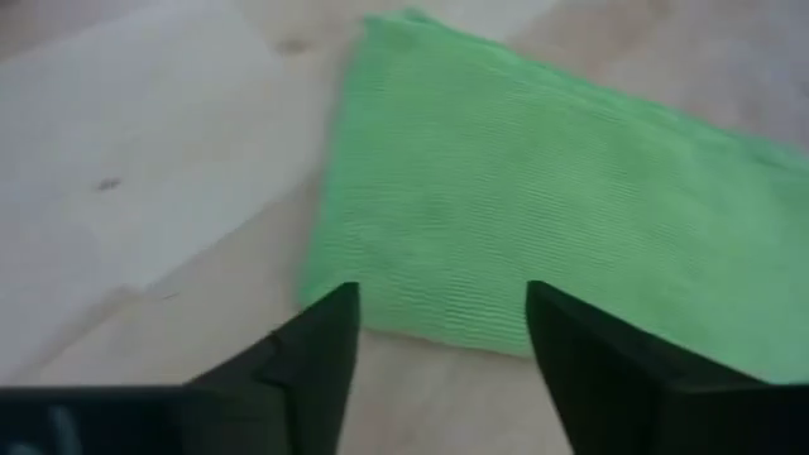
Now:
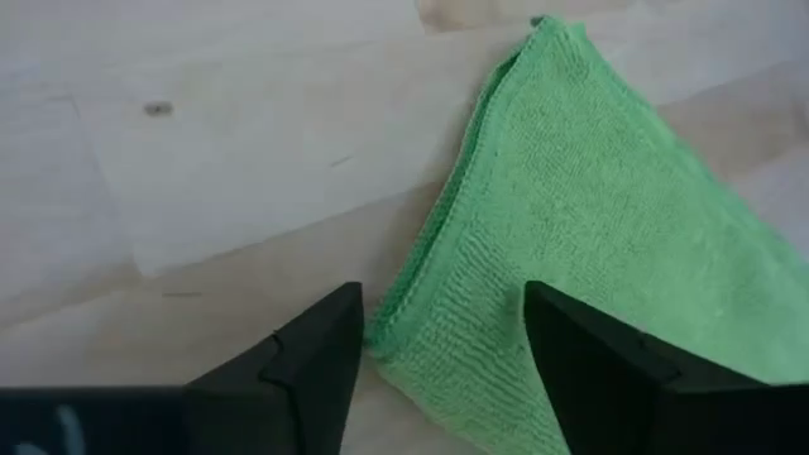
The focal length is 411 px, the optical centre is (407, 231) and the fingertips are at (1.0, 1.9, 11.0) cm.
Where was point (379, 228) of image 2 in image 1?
[293, 215]
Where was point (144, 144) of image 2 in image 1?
[108, 209]
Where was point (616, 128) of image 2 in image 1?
[465, 71]
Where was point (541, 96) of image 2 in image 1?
[388, 75]
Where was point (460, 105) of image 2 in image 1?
[328, 106]
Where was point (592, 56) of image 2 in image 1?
[422, 25]
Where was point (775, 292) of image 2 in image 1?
[651, 147]
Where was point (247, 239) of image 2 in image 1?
[199, 245]
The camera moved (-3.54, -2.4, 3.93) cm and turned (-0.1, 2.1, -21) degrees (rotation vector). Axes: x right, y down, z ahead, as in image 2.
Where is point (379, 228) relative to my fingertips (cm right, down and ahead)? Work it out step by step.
Match in image 1: (293, 215)
Lens distortion: small
With the camera's turn undone = (293, 215) rotated by (0.1, -2.1, 21) degrees = (291, 171)
Parallax in x = 291 - 379 = -88 px
Pixels from centre = 291 - 407 = -116 px
Depth = (focal length · move right - pixels from centre · move ahead) / parallax = (411 · (-3.54) - (-116) · 3.93) / (-88) = (-1454.94 - (-455.88)) / (-88) = -999.06 / (-88) = 11.4 cm
Right of the camera = (x - centre x) · depth / focal length = (379 - 407) · 11.4 / 411 = -0.8 cm
Down from the camera = (y - centre y) · depth / focal length = (228 - 231) · 11.4 / 411 = -0.1 cm
Offset = (right, down, depth) - fingertips = (-0.8, -0.1, 11.4) - (1.0, 1.9, 11.0) = (-1.8, -2.0, 0.4) cm
Between the fingers? maybe
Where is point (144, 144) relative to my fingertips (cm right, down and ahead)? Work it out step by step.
Match in image 1: (108, 209)
Lens distortion: small
With the camera's turn undone = (108, 209) rotated by (0.1, -2.1, 21) degrees = (114, 96)
Parallax in y = 96 - 144 = -48 px
Pixels from centre = 96 - 231 = -135 px
Depth = (focal length · move down - pixels from centre · move ahead) / parallax = (411 · (-2.4) - (-135) · 3.93) / (-48) = (-986.4 - (-530.55)) / (-48) = -455.85 / (-48) = 9.5 cm
Right of the camera = (x - centre x) · depth / focal length = (144 - 407) · 9.5 / 411 = -6.1 cm
Down from the camera = (y - centre y) · depth / focal length = (144 - 231) · 9.5 / 411 = -2.0 cm
Offset = (right, down, depth) - fingertips = (-6.1, -2.0, 9.5) - (1.0, 1.9, 11.0) = (-7.1, -3.9, -1.5) cm
Between the fingers? no
